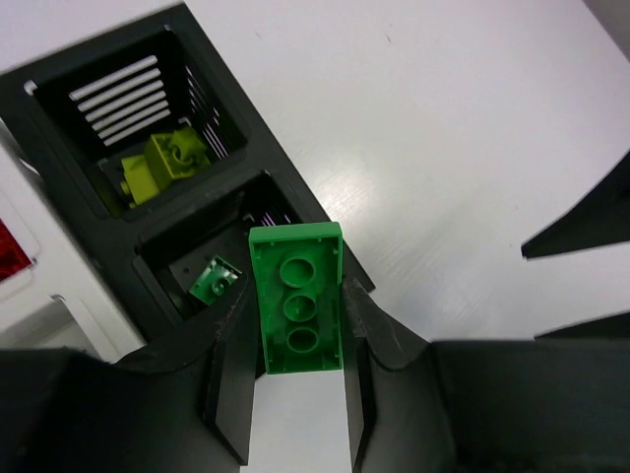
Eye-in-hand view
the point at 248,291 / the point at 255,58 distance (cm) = 29.4
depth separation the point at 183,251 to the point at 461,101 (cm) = 12.6
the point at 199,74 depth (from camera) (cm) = 20.7
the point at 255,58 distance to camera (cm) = 35.3
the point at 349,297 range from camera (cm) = 11.8
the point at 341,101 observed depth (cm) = 36.9
